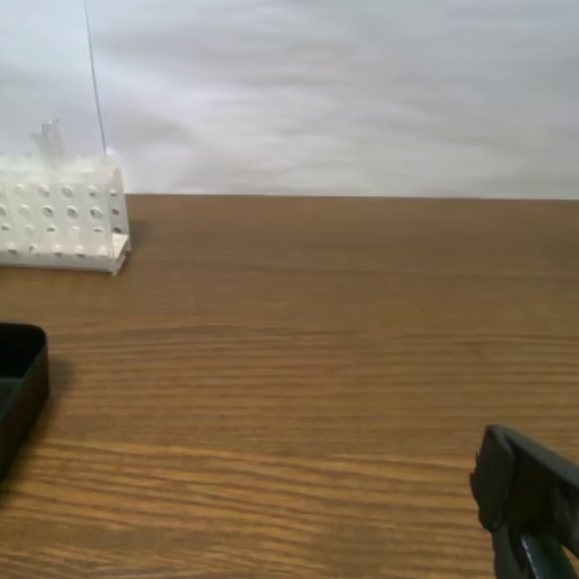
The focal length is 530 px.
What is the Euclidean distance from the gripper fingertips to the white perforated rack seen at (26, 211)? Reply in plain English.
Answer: The distance separating the white perforated rack seen at (26, 211) from the fingertips is 16.3 in.
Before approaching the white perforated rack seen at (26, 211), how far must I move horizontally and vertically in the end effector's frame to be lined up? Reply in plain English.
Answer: In the gripper frame, pointing the fingers straight at the white perforated rack seen at (26, 211) calls for a shift of 7.0 in left and 3.2 in down.
